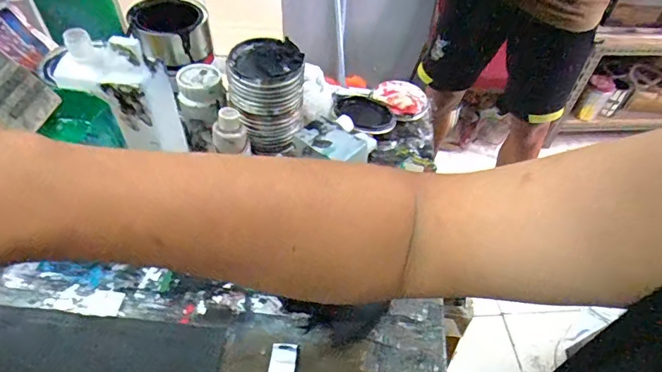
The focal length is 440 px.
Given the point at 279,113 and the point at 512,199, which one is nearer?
the point at 512,199

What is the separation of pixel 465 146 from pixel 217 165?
1.959 meters

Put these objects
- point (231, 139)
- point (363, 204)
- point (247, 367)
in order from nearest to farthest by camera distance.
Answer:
point (363, 204)
point (247, 367)
point (231, 139)

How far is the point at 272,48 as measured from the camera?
0.632 meters

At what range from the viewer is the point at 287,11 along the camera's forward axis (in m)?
2.101

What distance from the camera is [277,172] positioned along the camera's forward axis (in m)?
0.251

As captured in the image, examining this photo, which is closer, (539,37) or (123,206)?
(123,206)

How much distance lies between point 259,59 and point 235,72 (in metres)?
0.037

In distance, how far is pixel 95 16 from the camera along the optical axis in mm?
636

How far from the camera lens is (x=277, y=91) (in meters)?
0.618

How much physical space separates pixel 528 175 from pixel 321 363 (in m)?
0.333

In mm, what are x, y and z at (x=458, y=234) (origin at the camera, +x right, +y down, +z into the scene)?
(81, 31, 277)

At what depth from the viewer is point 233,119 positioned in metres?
0.610

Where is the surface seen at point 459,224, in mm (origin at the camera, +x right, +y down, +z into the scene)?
(82, 25, 278)

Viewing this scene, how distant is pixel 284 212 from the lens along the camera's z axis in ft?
0.810

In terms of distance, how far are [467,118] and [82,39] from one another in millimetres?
1726

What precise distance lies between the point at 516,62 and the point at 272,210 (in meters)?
1.240

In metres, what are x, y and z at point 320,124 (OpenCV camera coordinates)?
(-0.014, -0.086, 0.636)

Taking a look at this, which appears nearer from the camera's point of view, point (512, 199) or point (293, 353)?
point (512, 199)

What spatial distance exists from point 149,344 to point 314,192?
13.69 inches

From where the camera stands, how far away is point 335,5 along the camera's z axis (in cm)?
188.5

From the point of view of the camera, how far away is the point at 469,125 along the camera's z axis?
78.22 inches

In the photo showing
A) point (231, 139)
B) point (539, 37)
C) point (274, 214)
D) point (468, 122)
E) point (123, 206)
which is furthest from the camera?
point (468, 122)
